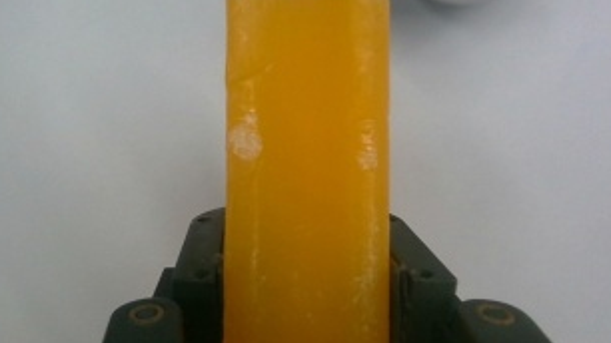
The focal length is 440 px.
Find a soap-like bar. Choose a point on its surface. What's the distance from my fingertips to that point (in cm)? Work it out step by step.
Where the fingertips would meet: at (291, 244), depth ≈ 11.2 cm
Soap-like bar: at (306, 276), depth ≈ 7.8 cm
Ahead = object depth − fingertip depth = 7.8 − 11.2 = -3.4 cm
Right of the fingertips ≈ 0.0 cm
Down from the fingertips ≈ 0.4 cm
Total distance = √(ahead² + right² + down²) = √((-3.4)² + 0.0² + 0.4²) = 3.4 cm
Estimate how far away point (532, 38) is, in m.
0.213
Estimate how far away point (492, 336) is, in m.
0.065
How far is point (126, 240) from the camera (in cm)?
20.2
